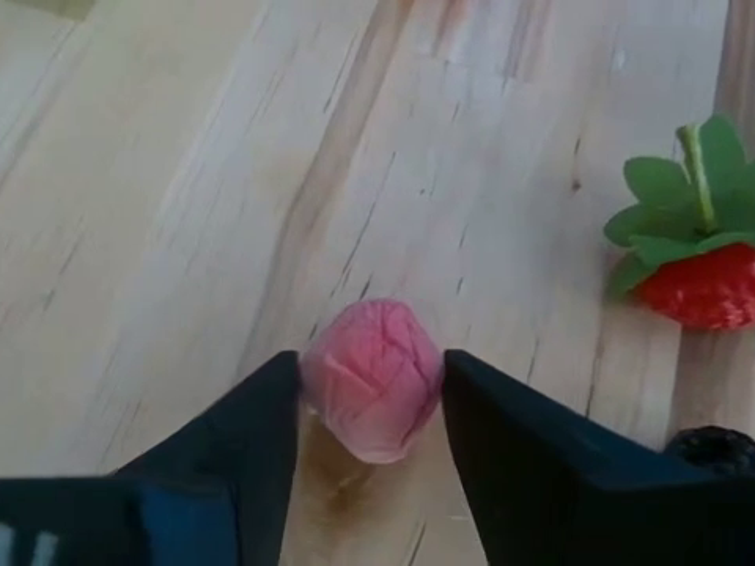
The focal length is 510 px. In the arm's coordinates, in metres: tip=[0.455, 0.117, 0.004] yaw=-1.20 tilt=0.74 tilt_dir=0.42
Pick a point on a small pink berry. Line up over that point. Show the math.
Small pink berry: pixel (370, 378)
Spot straight below the gripper: (376, 373)
Offset right in the image ≈ -0.001 m
Offset up in the image ≈ -0.004 m
Image right, in the arm's axes = (cos(yaw), sin(yaw)) = (cos(-1.20), sin(-1.20)) = (0.362, -0.932)
Image up, in the arm's axes = (-sin(yaw), cos(yaw)) = (0.932, 0.362)
Move = offset right * image right + offset up * image up = -0.001 * (0.362, -0.932) + (-0.004) * (0.932, 0.362) = (-0.004, -0.001) m
New position = tip + move = (0.455, 0.117) + (-0.004, -0.001) = (0.451, 0.116) m
Length of the move = sqrt((-0.004)^2 + (-0.001)^2) = 0.004 m
Lined up to begin with (within 0.02 m)? 0.004 < 0.02, so yes
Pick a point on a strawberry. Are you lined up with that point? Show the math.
Strawberry: pixel (727, 283)
Spot straight below the gripper: (376, 373)
Offset right in the image ≈ 0.070 m
Offset up in the image ≈ 0.016 m
Image right, in the arm's axes = (cos(yaw), sin(yaw)) = (cos(-1.20), sin(-1.20)) = (0.362, -0.932)
Image up, in the arm's axes = (-sin(yaw), cos(yaw)) = (0.932, 0.362)
Move = offset right * image right + offset up * image up = 0.070 * (0.362, -0.932) + 0.016 * (0.932, 0.362) = (0.040, -0.059) m
New position = tip + move = (0.455, 0.117) + (0.040, -0.059) = (0.495, 0.058) m
Length of the move = sqrt(0.040^2 + (-0.059)^2) = 0.071 m
Lined up (within 0.02 m)? 0.071 >= 0.02, so no
